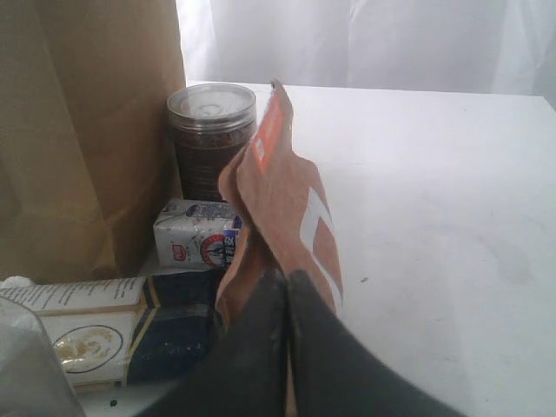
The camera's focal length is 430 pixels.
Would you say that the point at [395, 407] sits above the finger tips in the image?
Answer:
No.
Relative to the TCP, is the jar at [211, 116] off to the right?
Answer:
no
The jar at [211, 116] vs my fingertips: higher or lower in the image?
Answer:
The jar at [211, 116] is higher in the image.
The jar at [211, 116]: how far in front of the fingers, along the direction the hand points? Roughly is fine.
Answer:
The jar at [211, 116] is 24 cm ahead.
